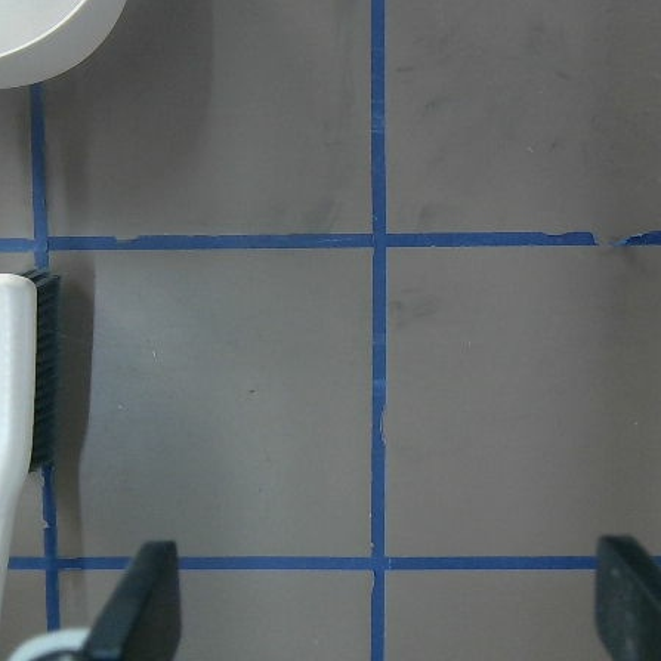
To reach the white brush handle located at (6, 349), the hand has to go left.
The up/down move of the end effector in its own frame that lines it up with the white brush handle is 3mm up.
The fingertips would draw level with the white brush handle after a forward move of 287mm.
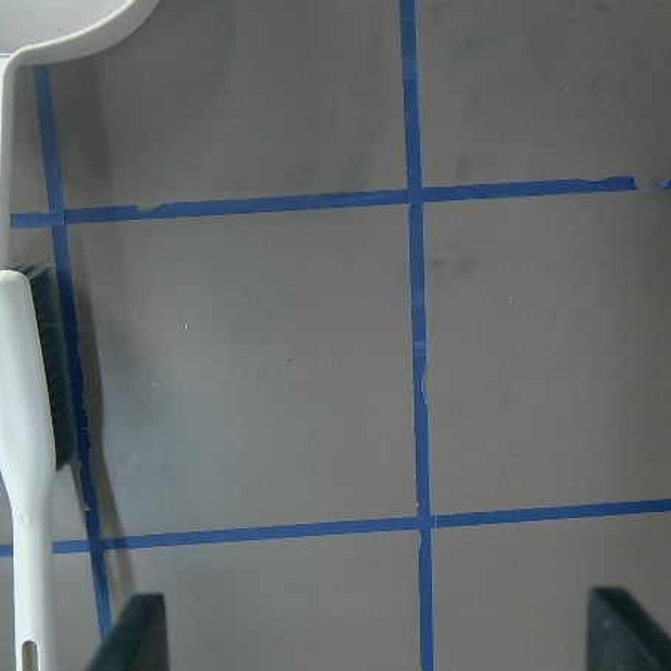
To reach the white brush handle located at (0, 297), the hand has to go left.
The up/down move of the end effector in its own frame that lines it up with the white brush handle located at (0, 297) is 70mm up.
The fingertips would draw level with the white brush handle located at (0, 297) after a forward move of 266mm.
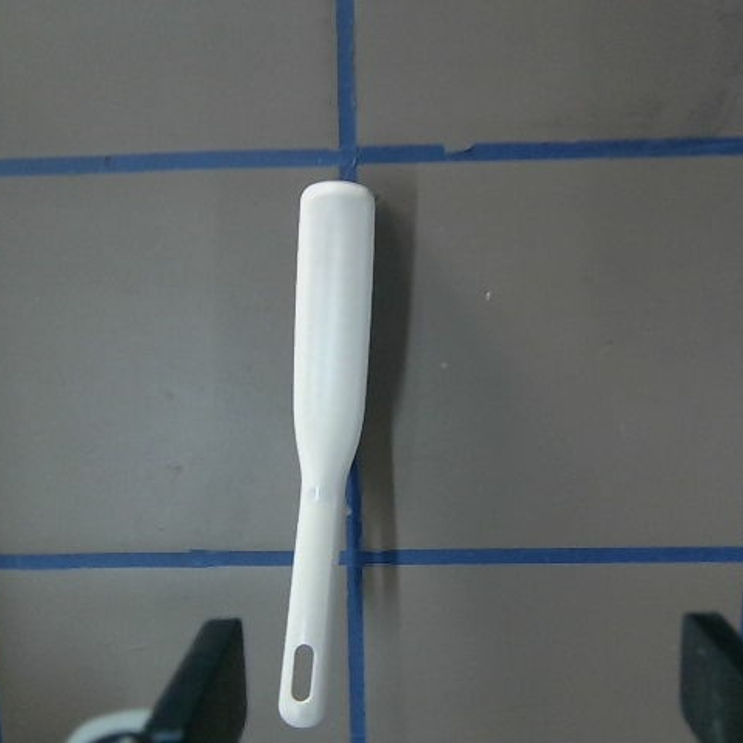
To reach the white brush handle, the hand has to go left.
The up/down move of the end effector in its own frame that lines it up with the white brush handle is 121mm up.
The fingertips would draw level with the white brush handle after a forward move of 207mm.
